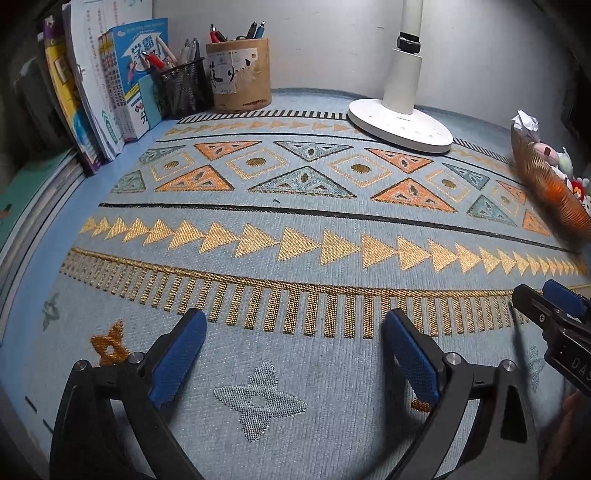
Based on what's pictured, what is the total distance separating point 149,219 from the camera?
162mm

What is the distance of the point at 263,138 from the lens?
0.234 metres

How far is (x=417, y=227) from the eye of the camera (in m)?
0.153

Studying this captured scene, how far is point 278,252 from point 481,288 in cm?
14.7

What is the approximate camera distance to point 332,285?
0.127m

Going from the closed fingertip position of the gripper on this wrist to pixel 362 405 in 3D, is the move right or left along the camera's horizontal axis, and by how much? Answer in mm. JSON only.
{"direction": "right", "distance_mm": 33}

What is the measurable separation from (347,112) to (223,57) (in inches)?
7.46

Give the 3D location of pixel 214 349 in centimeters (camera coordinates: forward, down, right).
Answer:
(10.5, 5.3, -4.1)

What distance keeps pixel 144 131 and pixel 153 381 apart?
37.8 centimetres

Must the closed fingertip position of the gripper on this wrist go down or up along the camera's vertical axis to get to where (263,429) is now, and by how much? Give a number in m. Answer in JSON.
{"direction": "down", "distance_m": 0.051}

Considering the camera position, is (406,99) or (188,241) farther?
(406,99)

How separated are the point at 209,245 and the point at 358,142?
19.2 centimetres

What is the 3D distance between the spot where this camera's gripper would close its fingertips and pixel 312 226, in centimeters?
5.6

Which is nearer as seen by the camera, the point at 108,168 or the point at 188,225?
the point at 188,225

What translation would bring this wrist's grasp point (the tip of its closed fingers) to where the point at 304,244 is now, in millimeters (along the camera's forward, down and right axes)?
(14, -37, 7)

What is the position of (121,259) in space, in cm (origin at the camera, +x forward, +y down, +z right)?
(13.8, 1.0, -13.2)

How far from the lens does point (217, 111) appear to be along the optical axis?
0.971 feet

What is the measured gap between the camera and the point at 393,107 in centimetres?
26.2

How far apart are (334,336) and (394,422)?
0.191 ft

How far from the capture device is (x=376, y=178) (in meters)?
0.187

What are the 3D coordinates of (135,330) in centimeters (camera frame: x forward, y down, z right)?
(10.7, 5.1, -9.6)

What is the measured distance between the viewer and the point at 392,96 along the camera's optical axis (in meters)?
0.252

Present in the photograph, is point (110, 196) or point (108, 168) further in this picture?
point (108, 168)

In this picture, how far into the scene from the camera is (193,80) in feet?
0.881

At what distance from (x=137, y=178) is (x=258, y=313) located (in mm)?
210

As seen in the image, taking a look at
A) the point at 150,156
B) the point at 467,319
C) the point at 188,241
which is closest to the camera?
the point at 467,319

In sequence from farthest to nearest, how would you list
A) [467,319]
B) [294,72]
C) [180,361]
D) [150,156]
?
[294,72]
[150,156]
[467,319]
[180,361]
